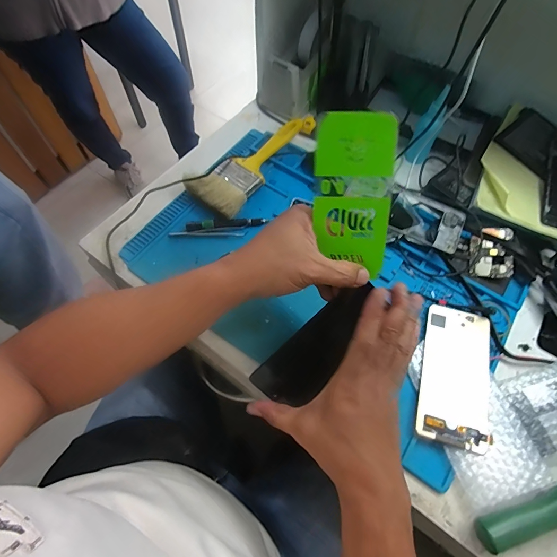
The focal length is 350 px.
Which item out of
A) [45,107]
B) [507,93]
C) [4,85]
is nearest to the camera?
[507,93]

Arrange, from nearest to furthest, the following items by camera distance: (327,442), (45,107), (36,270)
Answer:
(327,442) < (36,270) < (45,107)

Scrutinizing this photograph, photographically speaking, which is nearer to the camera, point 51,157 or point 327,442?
point 327,442

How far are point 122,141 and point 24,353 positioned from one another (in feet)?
5.273

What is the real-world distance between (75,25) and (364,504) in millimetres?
1114

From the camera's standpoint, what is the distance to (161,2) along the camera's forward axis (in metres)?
1.393

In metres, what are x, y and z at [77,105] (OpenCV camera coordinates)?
(-0.651, -0.562, 1.122)

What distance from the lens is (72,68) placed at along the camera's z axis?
983 mm

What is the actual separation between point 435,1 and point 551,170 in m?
0.302

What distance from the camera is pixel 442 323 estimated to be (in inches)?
16.77

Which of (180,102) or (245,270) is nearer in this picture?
(245,270)

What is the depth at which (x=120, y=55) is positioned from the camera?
103.4 centimetres

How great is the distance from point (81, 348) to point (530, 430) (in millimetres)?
462

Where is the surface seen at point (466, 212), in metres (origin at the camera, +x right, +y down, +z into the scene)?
(0.261, -0.092, 0.481)

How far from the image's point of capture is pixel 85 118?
117.6 cm

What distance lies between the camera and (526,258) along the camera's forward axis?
1.508 ft

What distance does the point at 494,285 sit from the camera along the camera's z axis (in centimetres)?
45.6

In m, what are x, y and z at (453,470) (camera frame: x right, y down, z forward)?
(0.178, 0.195, 0.353)

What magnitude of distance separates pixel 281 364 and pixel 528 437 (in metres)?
0.269

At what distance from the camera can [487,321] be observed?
427mm

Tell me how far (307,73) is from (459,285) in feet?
1.363

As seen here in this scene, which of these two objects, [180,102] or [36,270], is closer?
[36,270]

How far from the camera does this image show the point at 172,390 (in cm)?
66.4
